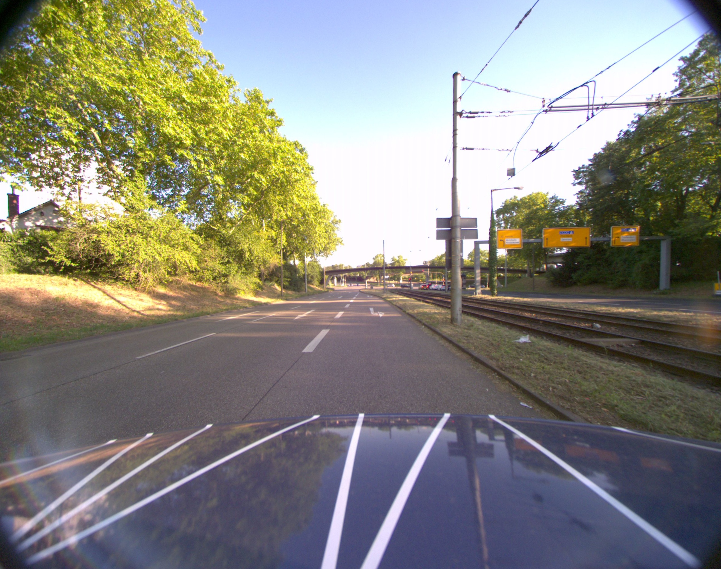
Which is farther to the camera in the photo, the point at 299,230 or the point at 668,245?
the point at 299,230

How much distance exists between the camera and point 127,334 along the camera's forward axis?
9.61 meters

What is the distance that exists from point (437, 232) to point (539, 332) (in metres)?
4.66

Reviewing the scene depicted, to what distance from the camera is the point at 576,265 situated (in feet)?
126

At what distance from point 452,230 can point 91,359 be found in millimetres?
10596

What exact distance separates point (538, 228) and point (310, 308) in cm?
3839

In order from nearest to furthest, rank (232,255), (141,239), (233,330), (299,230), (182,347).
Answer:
(182,347) < (233,330) < (141,239) < (232,255) < (299,230)

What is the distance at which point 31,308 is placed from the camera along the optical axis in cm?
1018

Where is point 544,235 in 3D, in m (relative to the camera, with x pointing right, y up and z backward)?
(18.26, 5.21, -25.35)

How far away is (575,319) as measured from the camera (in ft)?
33.0

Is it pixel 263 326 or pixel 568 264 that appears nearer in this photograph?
pixel 263 326

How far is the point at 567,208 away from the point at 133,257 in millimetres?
49707

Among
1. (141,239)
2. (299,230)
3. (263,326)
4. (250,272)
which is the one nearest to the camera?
(263,326)

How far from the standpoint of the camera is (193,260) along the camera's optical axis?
52.4 ft

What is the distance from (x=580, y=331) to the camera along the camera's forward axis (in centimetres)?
846

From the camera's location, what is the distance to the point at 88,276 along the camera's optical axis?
1762 centimetres

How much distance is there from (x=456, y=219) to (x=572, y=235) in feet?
83.5

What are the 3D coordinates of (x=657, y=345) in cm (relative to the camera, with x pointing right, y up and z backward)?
(754, -149, -646)

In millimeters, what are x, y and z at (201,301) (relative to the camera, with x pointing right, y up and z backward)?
(-12015, -1081, -18965)

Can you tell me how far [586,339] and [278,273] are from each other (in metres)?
38.5

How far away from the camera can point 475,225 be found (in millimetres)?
8384

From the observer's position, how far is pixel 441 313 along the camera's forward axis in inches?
484

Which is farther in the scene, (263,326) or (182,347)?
(263,326)
